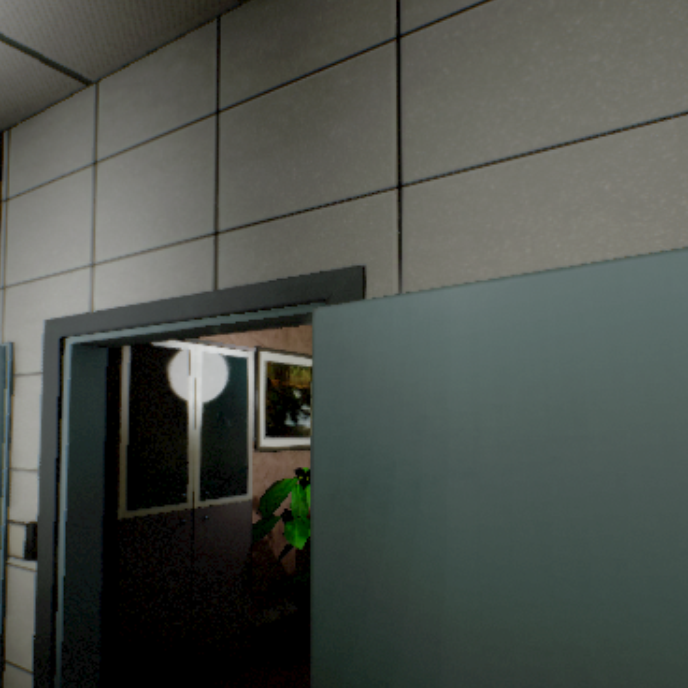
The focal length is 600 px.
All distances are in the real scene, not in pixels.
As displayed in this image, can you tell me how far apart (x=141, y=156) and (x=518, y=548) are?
2.26 m

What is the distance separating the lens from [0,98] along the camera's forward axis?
10.1 ft

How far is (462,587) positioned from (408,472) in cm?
33

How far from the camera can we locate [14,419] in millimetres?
3100

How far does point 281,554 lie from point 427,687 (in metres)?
3.38

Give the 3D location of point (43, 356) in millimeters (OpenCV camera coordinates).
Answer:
(-1486, 72, 2955)

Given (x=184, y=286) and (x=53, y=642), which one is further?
(x=53, y=642)

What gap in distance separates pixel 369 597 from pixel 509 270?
1019 mm

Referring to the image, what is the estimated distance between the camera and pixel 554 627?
136 cm

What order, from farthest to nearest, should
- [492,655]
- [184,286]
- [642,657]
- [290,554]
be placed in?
[290,554], [184,286], [492,655], [642,657]

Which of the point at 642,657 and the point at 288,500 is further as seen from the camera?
the point at 288,500

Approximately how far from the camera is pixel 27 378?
307 centimetres

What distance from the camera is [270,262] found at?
221 centimetres

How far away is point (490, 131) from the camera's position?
5.85 feet

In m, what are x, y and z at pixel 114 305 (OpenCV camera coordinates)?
(-1.03, -0.16, 2.71)

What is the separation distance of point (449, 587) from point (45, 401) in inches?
88.5

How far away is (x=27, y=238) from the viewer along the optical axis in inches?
126

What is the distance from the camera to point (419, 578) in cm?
159

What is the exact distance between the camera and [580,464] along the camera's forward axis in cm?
137

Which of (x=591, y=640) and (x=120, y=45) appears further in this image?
(x=120, y=45)

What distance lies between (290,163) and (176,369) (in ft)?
6.12

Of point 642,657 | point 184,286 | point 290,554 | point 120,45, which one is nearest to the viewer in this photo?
point 642,657

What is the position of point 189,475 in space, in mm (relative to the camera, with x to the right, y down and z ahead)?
(-962, 834, 3664)
